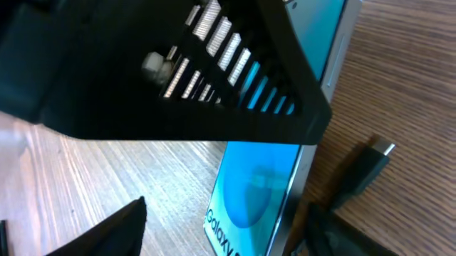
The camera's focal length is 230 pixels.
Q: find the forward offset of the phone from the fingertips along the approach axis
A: 0.022 m
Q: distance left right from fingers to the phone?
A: right 0.016 m
